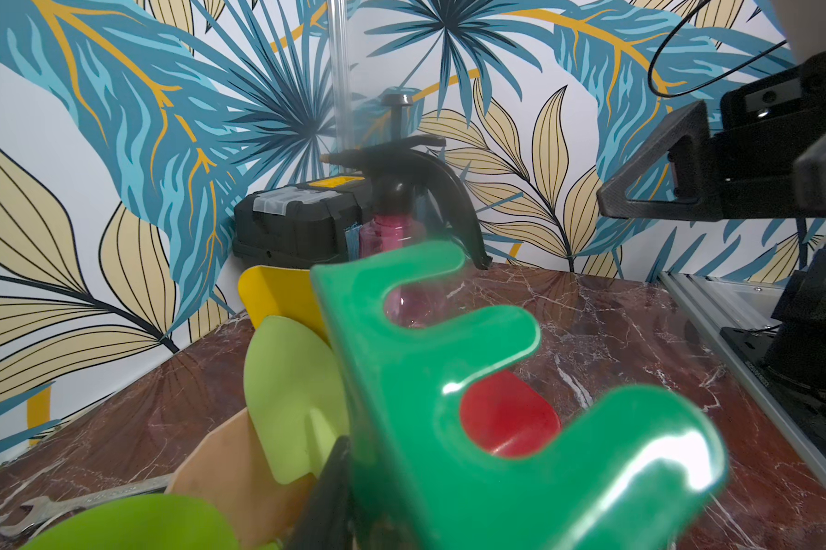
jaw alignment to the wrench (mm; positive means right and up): [-284, -197]
